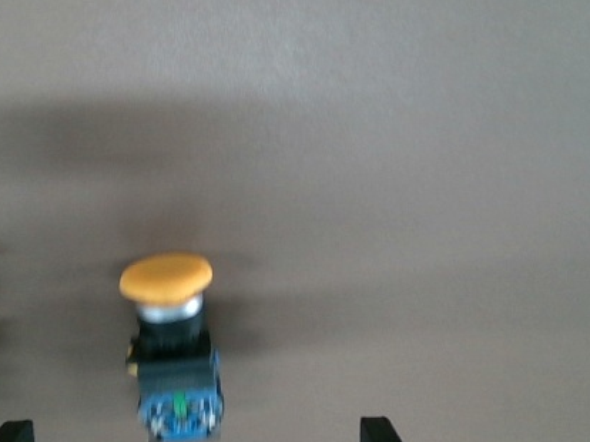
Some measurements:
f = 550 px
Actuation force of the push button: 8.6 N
the depth at the surface at (x=337, y=245)?
=> 260 mm
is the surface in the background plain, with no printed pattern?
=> Yes, it's plain
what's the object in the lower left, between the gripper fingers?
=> A mushroom-head push button
Identify whichever of the surface at (x=52, y=123) and the surface at (x=532, y=408) lies farther from the camera.
=> the surface at (x=532, y=408)
depth from camera for the yellow button at (x=168, y=347)
=> 234 mm
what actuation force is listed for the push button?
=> 8.6 N
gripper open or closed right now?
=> The gripper is open, with its two fingertips well apart.
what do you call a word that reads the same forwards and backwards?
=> It's called a palindrome, like "level".
The surface at (x=193, y=409) nearer to the lens than the surface at (x=556, y=431)?
=> yes
